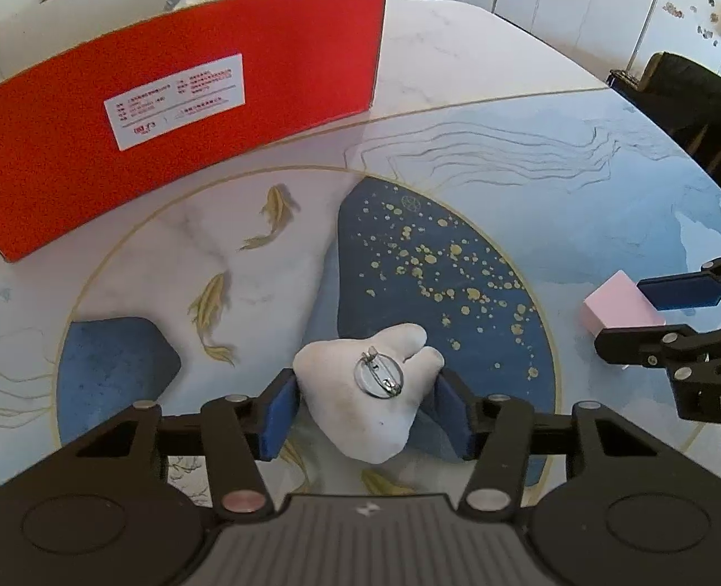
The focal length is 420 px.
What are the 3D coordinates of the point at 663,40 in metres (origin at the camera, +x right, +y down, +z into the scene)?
(1.372, -1.128, 1.248)

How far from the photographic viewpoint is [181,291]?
0.199 m

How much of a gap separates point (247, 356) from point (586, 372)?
0.166 metres

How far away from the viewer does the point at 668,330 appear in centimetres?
14.4

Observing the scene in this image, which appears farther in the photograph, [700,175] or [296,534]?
[700,175]

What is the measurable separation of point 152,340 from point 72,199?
107 millimetres

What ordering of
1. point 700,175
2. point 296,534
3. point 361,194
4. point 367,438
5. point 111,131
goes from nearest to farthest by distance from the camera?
1. point 296,534
2. point 367,438
3. point 111,131
4. point 361,194
5. point 700,175

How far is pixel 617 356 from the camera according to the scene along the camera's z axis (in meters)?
0.173

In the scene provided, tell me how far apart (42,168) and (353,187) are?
0.611 ft

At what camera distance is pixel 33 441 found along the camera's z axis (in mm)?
146

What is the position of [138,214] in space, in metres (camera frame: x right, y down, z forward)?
(-0.135, -0.046, 0.226)

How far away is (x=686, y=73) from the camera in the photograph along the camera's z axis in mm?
483

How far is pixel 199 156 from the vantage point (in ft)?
0.788

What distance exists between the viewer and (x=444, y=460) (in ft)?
0.532

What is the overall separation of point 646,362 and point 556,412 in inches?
1.91

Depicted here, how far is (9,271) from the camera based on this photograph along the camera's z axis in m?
0.196

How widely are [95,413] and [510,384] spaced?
0.638ft

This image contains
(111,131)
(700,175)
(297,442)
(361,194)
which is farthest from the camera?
(700,175)

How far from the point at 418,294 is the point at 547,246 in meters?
0.092

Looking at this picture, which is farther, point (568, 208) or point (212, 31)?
point (568, 208)

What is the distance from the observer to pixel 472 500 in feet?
0.200

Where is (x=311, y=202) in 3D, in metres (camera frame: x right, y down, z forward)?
(-0.029, -0.053, 0.239)
